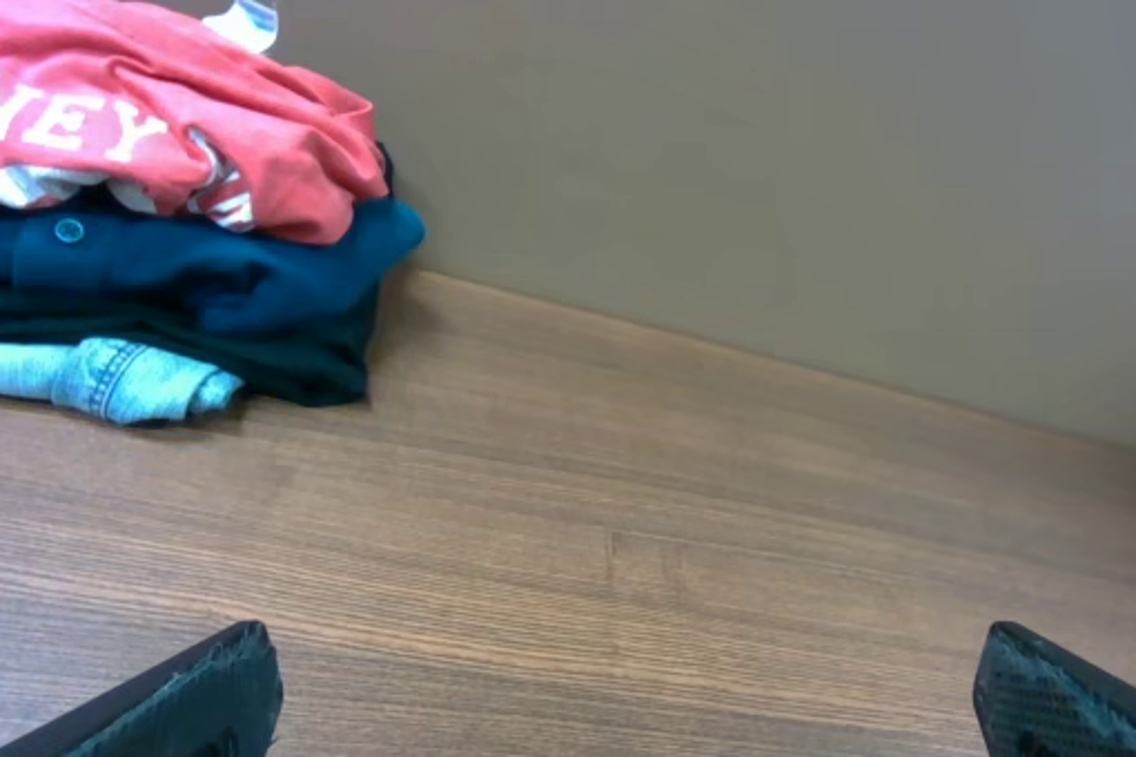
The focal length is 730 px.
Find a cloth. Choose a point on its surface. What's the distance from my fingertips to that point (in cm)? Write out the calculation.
Where the fingertips would meet: pixel (628, 657), depth: about 9.5 cm
Cloth: pixel (105, 377), depth: about 33.5 cm
Ahead = object depth - fingertip depth = 33.5 - 9.5 = 24.0 cm
Right of the fingertips: about -24.7 cm
Down from the fingertips: about -4.5 cm
Straight-line distance = sqrt(ahead^2 + right^2 + down^2) = sqrt(24.0^2 + (-24.7)^2 + (-4.5)^2) = 34.7 cm
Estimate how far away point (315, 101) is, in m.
0.440
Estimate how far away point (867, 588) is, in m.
0.412
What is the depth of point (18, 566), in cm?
26.4
